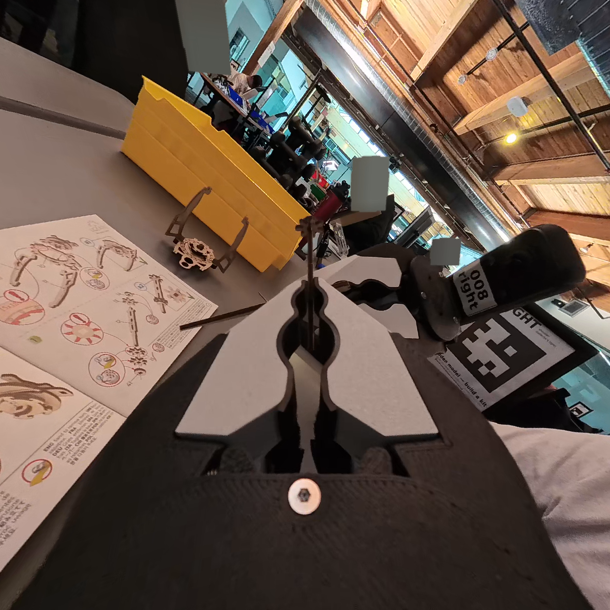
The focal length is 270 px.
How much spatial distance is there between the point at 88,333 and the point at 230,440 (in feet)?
0.56

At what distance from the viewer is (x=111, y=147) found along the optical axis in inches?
15.63

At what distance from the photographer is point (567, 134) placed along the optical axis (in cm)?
360.5

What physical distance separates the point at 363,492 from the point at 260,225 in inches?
16.03

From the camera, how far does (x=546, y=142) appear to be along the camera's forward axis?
4.00 metres

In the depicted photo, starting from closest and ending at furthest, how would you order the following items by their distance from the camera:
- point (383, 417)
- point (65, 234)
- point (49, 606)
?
point (49, 606) < point (383, 417) < point (65, 234)

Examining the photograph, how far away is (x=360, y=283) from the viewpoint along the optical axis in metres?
0.18

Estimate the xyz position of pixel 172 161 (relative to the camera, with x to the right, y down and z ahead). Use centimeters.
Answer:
(-18.8, -20.6, 39.8)

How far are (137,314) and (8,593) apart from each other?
158 mm

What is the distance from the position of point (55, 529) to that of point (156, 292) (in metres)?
0.17

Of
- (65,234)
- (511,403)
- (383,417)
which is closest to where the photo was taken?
(383,417)

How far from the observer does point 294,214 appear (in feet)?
1.97

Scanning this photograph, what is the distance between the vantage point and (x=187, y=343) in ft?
0.78

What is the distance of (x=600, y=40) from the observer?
1.66m

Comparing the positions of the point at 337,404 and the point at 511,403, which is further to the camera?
the point at 511,403

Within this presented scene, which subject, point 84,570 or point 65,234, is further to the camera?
point 65,234

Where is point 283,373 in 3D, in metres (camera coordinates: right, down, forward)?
(-0.006, 0.020, 0.080)

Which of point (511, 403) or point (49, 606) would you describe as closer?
point (49, 606)

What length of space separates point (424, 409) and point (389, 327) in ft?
0.38

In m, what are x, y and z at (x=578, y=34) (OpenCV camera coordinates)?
(1.767, -1.748, 1.719)

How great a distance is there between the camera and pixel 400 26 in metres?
4.59

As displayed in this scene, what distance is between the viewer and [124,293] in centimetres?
22.8

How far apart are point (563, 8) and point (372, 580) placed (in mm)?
2985
